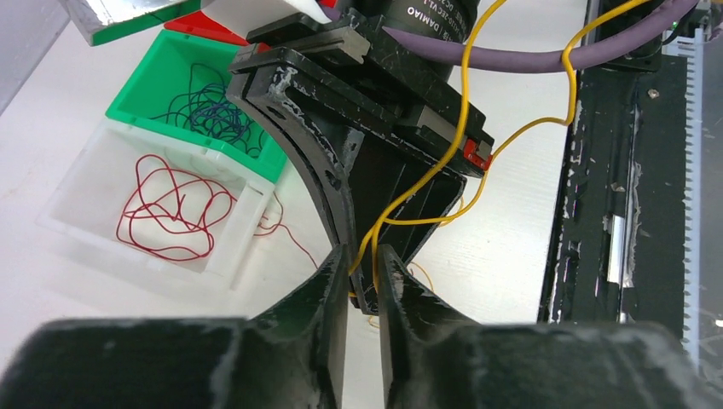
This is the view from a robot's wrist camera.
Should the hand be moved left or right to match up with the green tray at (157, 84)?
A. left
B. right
A. left

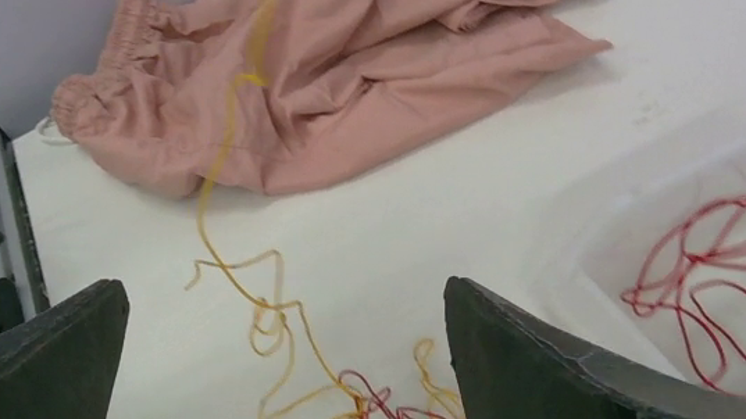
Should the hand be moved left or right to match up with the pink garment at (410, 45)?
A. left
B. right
B. right

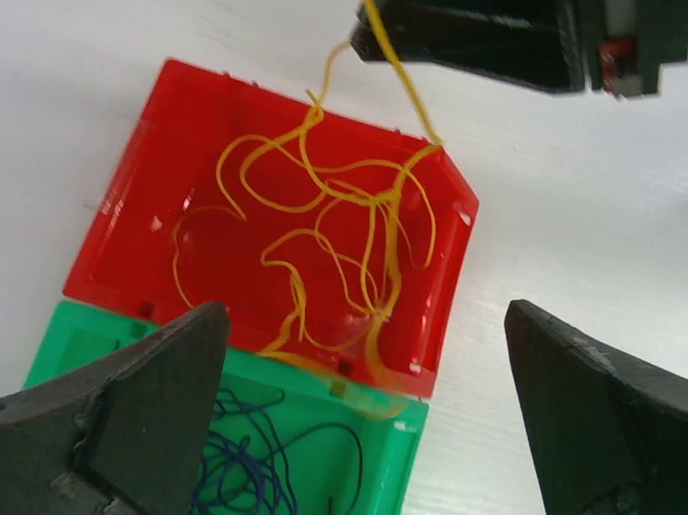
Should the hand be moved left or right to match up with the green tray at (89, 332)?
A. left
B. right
A. left

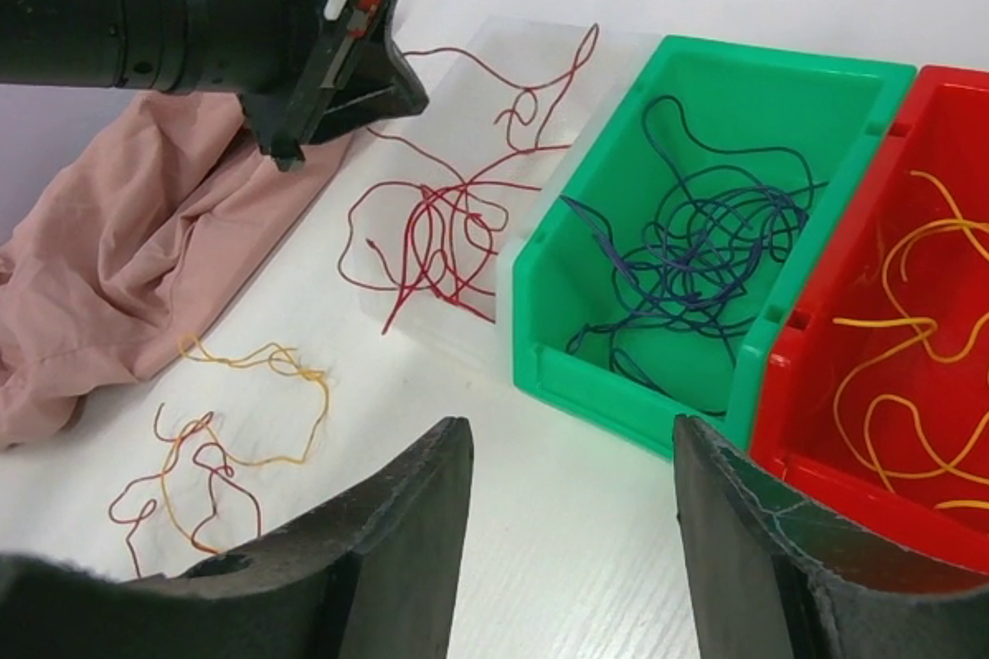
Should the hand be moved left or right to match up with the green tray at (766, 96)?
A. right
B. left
A. right

